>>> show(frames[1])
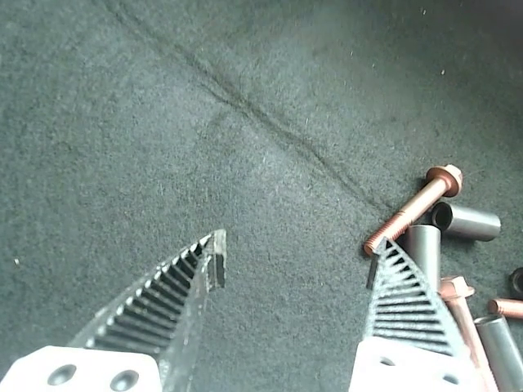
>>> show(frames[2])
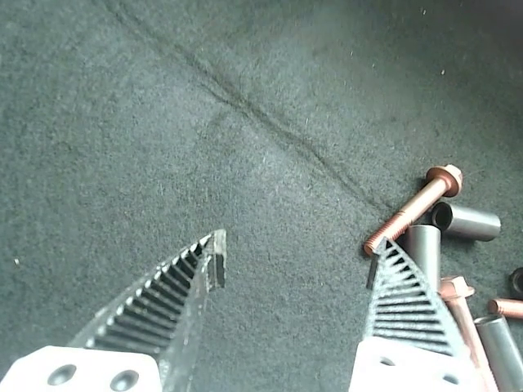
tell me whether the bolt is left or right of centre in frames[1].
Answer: right
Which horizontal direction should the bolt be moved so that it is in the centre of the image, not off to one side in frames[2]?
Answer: left
